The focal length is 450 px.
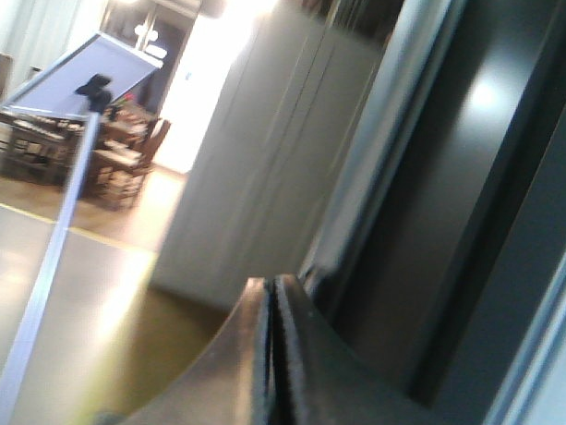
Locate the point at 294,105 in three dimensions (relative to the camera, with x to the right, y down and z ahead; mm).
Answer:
(60, -598, 2521)

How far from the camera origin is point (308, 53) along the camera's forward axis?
8.000 ft

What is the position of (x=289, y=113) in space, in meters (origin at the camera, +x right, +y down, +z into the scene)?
(0.034, -0.562, 2.544)

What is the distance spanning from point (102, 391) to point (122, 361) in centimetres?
23.6

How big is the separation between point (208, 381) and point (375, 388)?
0.026m

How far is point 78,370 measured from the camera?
6.333 feet

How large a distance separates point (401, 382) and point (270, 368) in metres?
0.360

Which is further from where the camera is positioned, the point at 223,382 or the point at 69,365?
the point at 69,365

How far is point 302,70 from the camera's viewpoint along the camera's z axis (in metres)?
2.464

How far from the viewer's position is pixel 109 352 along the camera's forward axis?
2.115m

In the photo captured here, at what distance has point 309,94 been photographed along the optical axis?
2500 mm

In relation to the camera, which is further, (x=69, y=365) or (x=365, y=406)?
(x=69, y=365)

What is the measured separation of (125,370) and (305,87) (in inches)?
65.86

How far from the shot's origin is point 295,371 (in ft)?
0.255

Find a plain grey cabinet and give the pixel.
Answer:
(262,165)

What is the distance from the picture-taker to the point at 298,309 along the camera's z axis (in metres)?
0.100

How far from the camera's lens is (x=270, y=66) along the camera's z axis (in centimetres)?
245.1
